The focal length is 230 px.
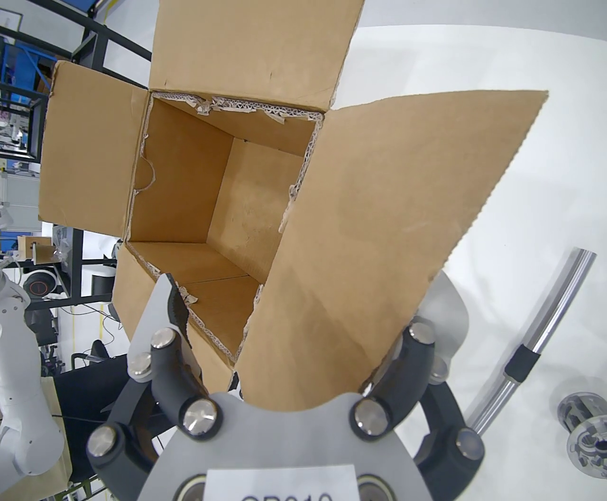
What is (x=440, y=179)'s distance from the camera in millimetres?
98

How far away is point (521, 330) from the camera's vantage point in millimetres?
214

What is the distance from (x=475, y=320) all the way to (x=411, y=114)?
0.23m

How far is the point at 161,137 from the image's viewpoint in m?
0.34

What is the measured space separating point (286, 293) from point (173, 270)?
23.1 centimetres

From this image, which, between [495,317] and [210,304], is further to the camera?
[210,304]

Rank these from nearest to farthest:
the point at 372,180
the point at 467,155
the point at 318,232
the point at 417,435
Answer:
the point at 467,155 < the point at 372,180 < the point at 318,232 < the point at 417,435

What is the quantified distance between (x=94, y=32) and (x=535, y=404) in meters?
1.17

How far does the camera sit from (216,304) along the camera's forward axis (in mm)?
302

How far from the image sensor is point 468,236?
23.8 cm

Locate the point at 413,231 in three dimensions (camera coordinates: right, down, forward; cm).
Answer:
(5.7, -1.1, 10.6)

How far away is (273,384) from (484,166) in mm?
183

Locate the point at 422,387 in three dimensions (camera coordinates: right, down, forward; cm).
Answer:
(3.8, 3.8, 6.6)

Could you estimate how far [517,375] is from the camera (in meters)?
0.21

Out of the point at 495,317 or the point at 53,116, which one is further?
the point at 53,116

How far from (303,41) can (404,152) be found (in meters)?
0.12

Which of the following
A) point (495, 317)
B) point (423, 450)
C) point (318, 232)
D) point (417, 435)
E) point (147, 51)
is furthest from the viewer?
point (147, 51)

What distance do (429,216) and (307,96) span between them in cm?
12.6

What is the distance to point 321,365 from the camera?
0.466ft

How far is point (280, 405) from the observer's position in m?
0.17

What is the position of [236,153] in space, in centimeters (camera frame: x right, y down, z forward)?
(-10.6, -19.0, 42.6)

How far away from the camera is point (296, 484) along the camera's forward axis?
0.05 metres

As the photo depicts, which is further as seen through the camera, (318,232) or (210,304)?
(210,304)
